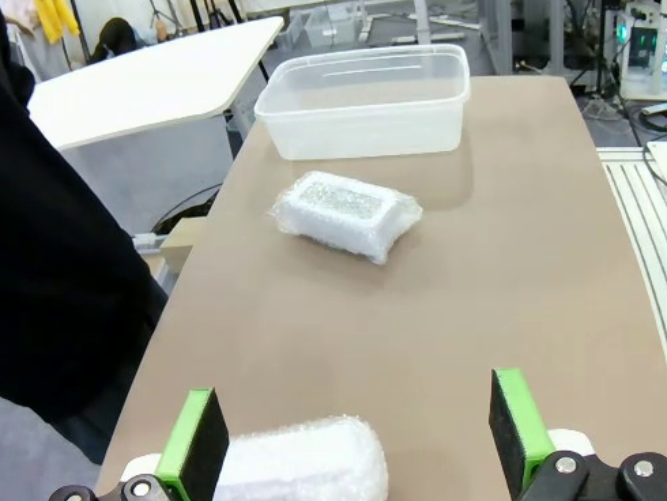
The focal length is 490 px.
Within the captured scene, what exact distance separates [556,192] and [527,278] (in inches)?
6.49

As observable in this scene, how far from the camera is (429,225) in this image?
0.635m

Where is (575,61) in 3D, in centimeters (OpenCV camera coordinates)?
(129.3, -102.0, 231.2)

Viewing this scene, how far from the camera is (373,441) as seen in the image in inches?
14.60

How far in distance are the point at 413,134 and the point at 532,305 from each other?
0.326 meters

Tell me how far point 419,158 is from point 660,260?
42.1 cm

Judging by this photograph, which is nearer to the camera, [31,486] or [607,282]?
[607,282]

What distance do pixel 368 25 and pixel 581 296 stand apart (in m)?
3.531

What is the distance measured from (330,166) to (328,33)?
2994 mm

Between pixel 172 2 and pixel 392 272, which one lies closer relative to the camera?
pixel 392 272

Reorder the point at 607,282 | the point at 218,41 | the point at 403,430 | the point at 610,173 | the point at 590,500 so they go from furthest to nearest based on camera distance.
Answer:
1. the point at 218,41
2. the point at 610,173
3. the point at 607,282
4. the point at 403,430
5. the point at 590,500

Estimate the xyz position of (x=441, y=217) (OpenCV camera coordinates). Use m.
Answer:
(0.143, -0.044, 0.641)

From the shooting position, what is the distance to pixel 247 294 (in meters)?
0.609

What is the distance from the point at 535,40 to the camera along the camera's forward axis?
8.154 feet

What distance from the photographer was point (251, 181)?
78.2cm

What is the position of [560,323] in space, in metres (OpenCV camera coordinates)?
(0.244, 0.078, 0.491)

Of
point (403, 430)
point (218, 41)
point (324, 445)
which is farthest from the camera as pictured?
point (218, 41)

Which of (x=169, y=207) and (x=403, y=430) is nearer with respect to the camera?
(x=403, y=430)

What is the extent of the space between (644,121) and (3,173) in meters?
2.708

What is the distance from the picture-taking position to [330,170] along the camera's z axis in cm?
75.8

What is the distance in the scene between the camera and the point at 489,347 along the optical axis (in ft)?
1.609

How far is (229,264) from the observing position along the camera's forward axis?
25.81 inches

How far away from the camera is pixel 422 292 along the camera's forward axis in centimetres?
56.0
